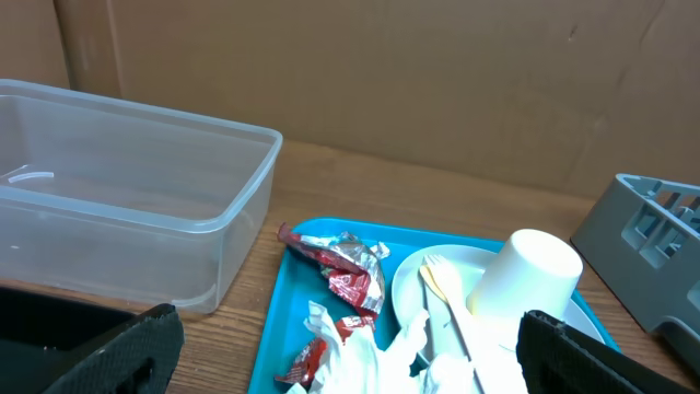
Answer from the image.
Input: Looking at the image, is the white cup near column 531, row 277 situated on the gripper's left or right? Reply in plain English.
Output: In the photo, the white cup near column 531, row 277 is found to the right of the gripper.
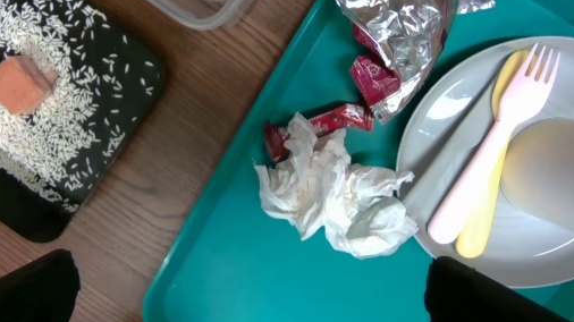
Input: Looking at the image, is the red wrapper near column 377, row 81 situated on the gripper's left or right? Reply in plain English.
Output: In the photo, the red wrapper near column 377, row 81 is found to the right of the gripper.
